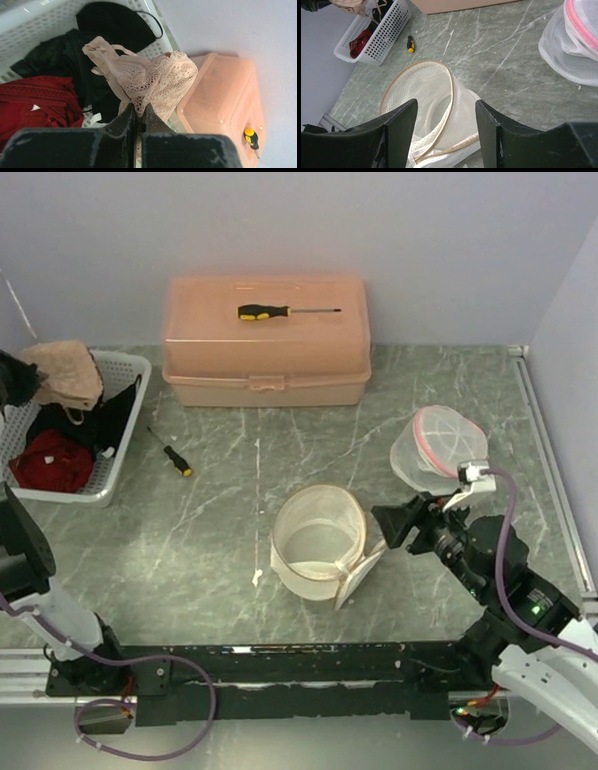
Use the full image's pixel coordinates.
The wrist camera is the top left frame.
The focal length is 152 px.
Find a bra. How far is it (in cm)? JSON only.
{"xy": [154, 77], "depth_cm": 12.0}
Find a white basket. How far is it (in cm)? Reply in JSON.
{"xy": [24, 21], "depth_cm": 16.9}
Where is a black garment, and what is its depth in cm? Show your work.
Location: (115, 21)
Edge pixels: (81, 9), (155, 40)
Span in the image = √((155 - 81)² + (40 - 9)²) = 80 px
True span ≈ 14.0 cm
Distance from the camera = focal length · true span / span in the image = 152 · 14.0 / 80 = 26.6 cm
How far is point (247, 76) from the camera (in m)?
0.347
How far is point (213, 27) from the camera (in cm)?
37.2
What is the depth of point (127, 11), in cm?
26.2
